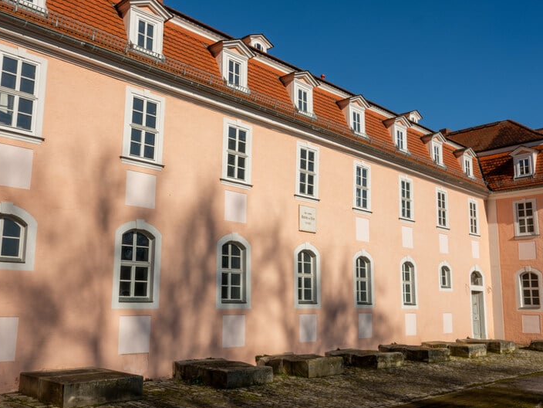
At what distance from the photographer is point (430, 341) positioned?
18.7 metres

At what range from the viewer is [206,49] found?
46.4ft

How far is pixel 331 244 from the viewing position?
15733mm

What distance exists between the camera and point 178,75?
12380mm

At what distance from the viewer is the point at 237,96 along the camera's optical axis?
13.6 meters

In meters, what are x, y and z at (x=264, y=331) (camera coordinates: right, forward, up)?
(-0.18, 13.44, -3.09)

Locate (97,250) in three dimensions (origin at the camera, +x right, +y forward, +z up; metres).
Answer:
(-3.32, 10.78, -0.90)

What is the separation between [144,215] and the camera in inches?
456

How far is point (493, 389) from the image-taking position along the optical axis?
35.2 feet

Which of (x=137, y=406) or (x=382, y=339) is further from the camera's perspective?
(x=382, y=339)

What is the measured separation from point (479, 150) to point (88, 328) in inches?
802

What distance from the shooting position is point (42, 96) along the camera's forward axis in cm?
1049

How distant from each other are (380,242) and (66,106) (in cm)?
1032

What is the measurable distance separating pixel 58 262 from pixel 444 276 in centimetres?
1425

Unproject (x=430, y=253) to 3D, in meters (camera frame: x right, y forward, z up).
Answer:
(5.57, 19.33, -1.72)

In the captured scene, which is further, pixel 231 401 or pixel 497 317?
pixel 497 317

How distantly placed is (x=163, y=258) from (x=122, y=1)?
572 centimetres

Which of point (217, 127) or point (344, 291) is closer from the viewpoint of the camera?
point (217, 127)

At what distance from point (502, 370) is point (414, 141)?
30.3ft

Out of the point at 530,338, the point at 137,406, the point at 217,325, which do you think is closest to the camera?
the point at 137,406

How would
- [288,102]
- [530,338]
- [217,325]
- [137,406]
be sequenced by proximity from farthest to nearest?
[530,338], [288,102], [217,325], [137,406]

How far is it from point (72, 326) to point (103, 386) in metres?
2.25

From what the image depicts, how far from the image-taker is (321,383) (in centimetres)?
1115
